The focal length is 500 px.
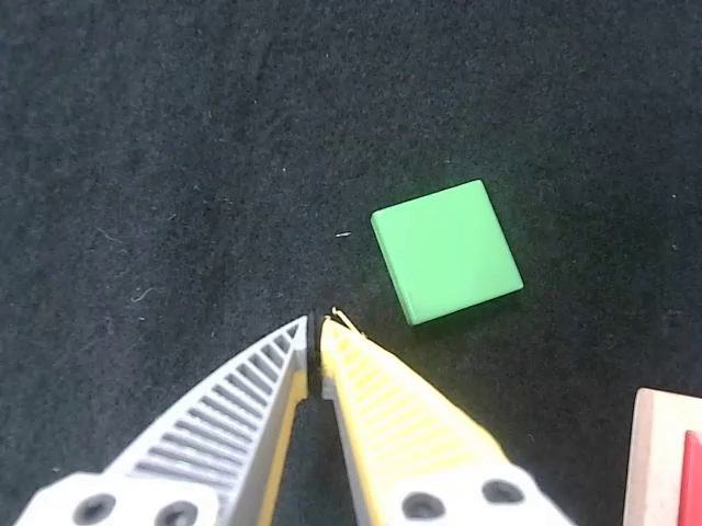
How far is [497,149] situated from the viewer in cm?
16.0

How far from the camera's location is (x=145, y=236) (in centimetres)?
15.0

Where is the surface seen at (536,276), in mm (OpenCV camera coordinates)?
(61, 6, 154)

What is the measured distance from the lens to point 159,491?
0.073 metres

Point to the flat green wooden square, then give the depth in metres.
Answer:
(446, 251), 0.145 metres

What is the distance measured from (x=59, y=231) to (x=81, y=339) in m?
0.033

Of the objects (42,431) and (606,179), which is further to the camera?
(606,179)

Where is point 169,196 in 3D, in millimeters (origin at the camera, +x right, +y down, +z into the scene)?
(-52, -18, 152)

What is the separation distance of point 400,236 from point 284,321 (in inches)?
1.67

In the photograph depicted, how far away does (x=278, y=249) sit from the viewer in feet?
0.496

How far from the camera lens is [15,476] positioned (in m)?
0.137

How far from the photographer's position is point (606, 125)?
164mm

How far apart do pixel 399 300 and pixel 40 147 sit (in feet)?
0.390

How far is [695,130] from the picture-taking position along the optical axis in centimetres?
16.5

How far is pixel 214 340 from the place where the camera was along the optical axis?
14.6 centimetres

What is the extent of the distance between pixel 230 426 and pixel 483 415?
0.275 feet
